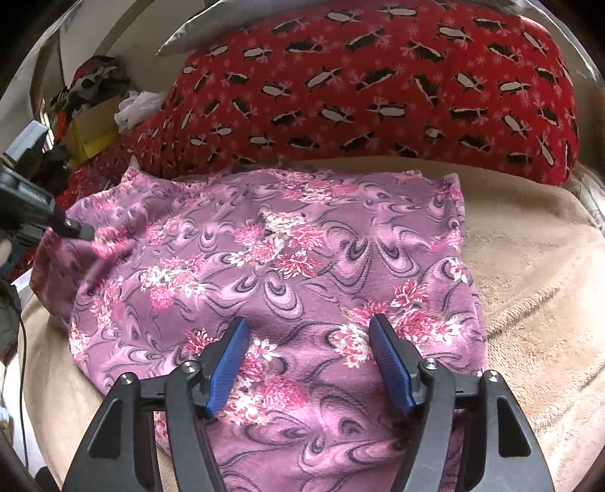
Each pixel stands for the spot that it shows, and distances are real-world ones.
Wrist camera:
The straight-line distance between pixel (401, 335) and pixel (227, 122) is 41.6 centimeters.
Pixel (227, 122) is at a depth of 34.6 centimeters.
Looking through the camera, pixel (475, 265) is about 12.5 centimeters away.
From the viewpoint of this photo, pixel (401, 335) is 10.4 centimeters away.
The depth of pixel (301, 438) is 7.8 centimeters.
